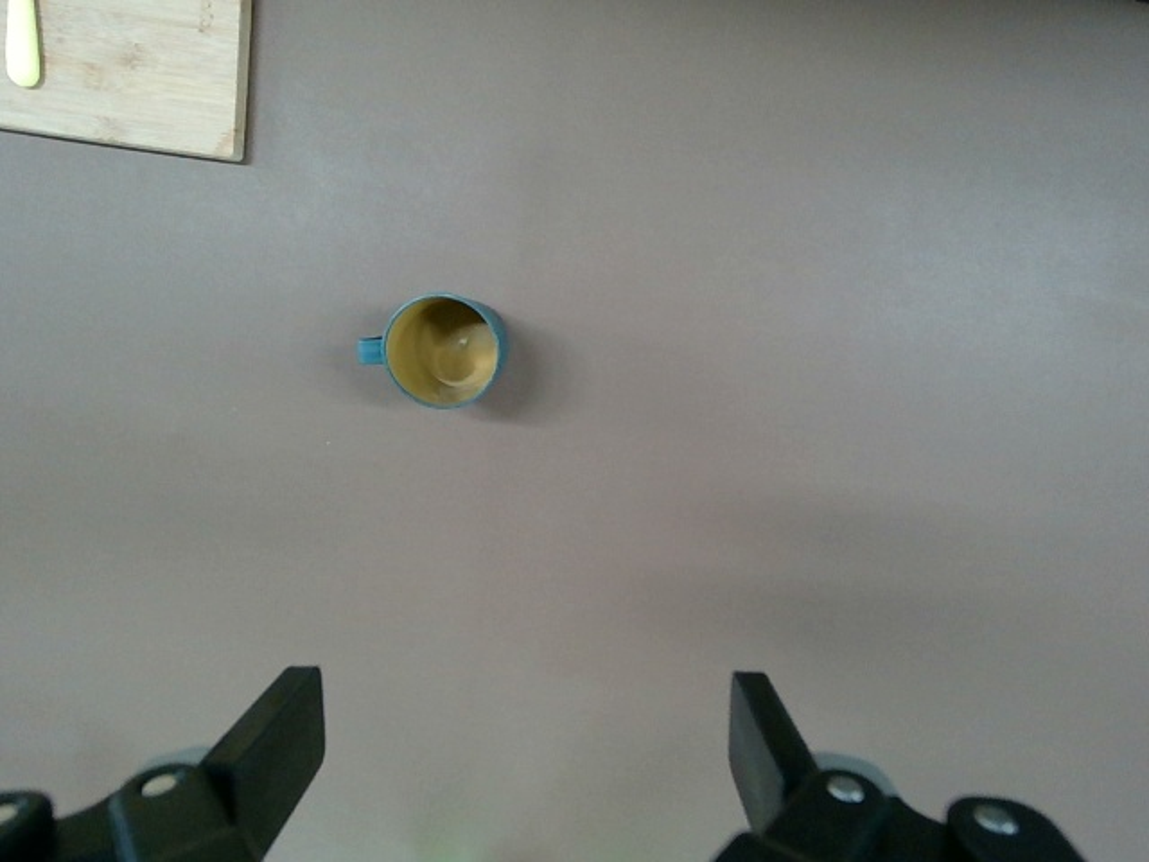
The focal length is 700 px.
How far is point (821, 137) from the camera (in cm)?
54.5
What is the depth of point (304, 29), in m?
0.53
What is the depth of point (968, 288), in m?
0.57
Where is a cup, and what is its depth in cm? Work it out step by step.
Location: (440, 352)
Edge pixels: (397, 314), (492, 383)
Span in the image = sqrt((492 - 397)**2 + (383 - 314)**2) = 117 px
Actual span ~ 9.6 cm
Depth = focal length * actual span / span in the image = 700 * 9.6 / 117 = 57.4 cm
